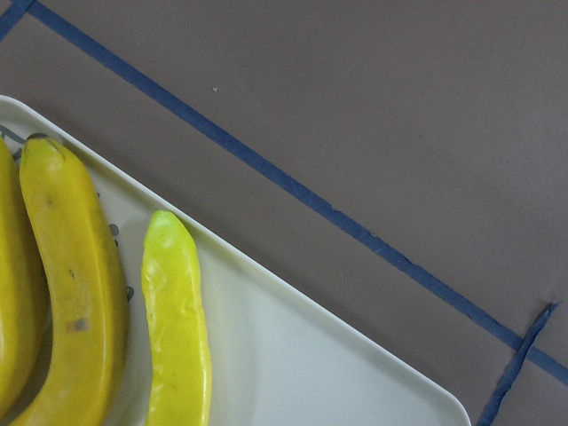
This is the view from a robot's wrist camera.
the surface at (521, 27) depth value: 30.4 cm
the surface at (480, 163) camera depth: 29.0 cm
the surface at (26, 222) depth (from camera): 23.1 cm
